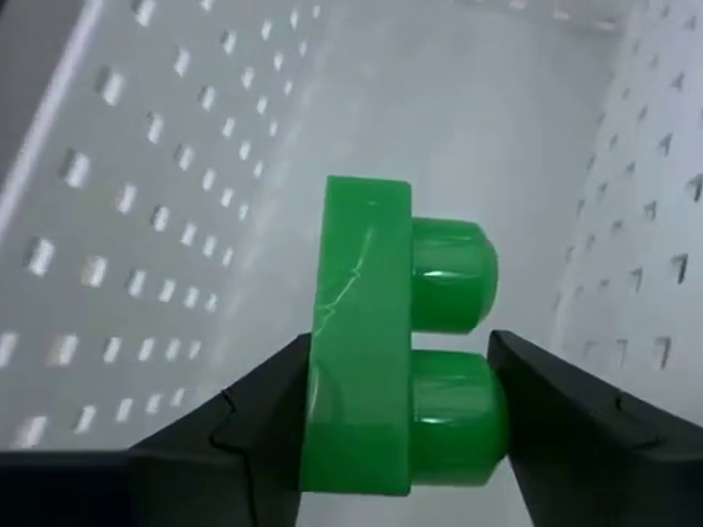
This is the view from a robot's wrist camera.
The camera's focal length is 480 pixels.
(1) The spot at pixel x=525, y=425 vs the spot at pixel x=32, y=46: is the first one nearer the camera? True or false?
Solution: true
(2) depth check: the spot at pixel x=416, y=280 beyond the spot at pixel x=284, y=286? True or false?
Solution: false
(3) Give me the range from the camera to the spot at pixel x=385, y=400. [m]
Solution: 0.085
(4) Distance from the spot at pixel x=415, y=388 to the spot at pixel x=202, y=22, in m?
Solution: 0.111
